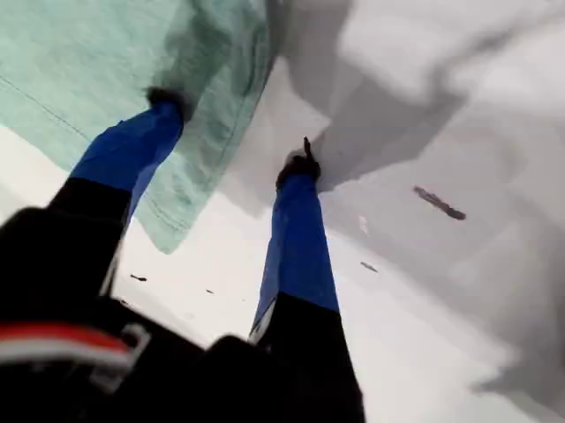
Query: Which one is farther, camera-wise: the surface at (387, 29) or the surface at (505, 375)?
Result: The surface at (505, 375)
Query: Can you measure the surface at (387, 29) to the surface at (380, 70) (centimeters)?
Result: 1.2 centimetres
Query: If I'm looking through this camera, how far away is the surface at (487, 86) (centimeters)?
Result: 11.1 centimetres
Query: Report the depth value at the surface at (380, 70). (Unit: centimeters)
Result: 12.3 centimetres
